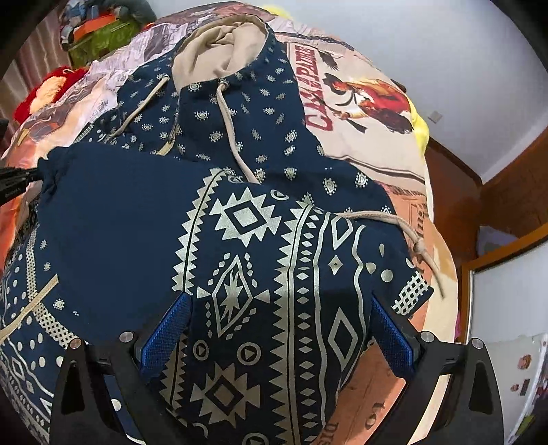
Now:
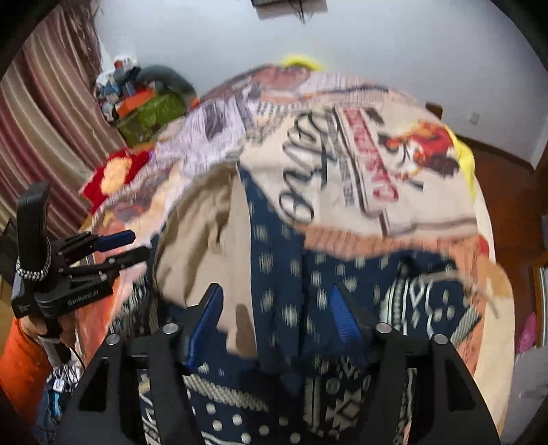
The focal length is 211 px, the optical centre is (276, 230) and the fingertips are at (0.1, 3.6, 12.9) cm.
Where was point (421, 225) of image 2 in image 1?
[355, 163]
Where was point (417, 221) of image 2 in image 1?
[350, 157]
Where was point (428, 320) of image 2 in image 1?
[356, 271]
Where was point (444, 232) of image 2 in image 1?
[383, 178]
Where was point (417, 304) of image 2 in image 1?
[340, 245]
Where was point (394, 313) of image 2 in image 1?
[304, 247]
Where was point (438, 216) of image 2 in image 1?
[378, 162]
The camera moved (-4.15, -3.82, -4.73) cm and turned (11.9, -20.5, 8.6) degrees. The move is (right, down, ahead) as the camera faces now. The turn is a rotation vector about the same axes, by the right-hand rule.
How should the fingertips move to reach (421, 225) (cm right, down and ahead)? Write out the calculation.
Same point in image 1: (355, 163)
Lens distortion: too large to triangulate
Depth ≈ 20.4 cm
Right of the camera ≈ 17.1 cm
Down from the camera ≈ -0.6 cm
Offset = (right, down, depth) - fingertips = (17.1, -0.6, 20.4) - (0.1, 3.6, 12.9) = (17.0, -4.2, 7.5) cm
Between the fingers? no
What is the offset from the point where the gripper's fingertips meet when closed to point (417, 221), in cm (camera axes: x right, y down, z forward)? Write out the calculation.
Same point in image 1: (350, 157)
Lens distortion: too large to triangulate
Depth ≈ 21.0 cm
Right of the camera ≈ 16.9 cm
Down from the camera ≈ -1.1 cm
Offset = (right, down, depth) - fingertips = (16.9, -1.1, 21.0) - (0.1, 3.6, 12.9) = (16.8, -4.7, 8.1) cm
Between the fingers? no
